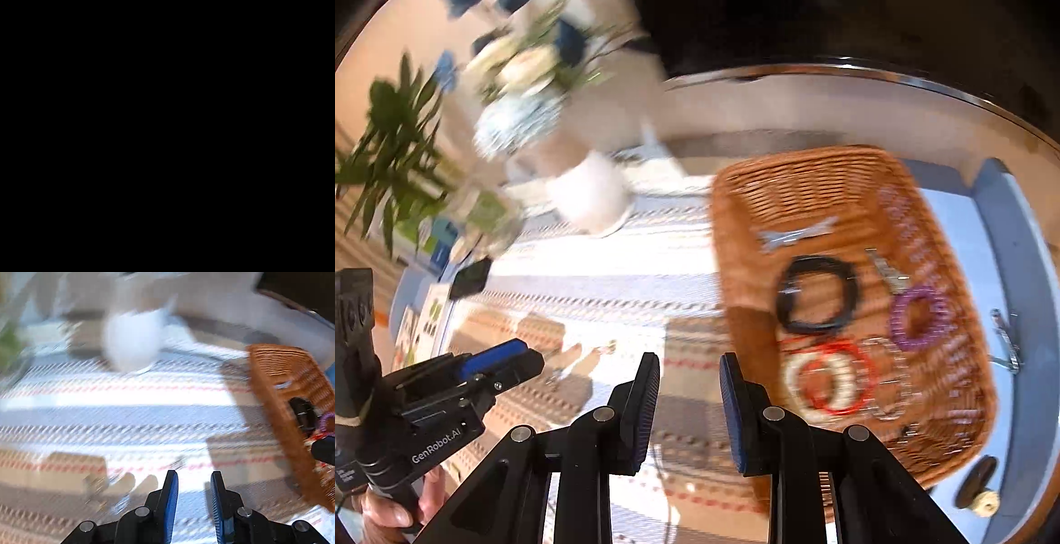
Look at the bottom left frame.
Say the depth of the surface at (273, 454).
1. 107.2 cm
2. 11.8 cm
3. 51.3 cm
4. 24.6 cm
4. 24.6 cm
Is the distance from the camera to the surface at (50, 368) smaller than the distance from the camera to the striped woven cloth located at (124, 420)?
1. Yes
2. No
2. No
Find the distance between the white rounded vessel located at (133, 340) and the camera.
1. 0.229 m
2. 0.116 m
1. 0.229 m
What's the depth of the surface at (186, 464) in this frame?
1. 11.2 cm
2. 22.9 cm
2. 22.9 cm
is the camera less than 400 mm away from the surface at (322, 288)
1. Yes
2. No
1. Yes
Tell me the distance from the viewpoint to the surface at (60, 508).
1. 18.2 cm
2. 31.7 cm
1. 18.2 cm
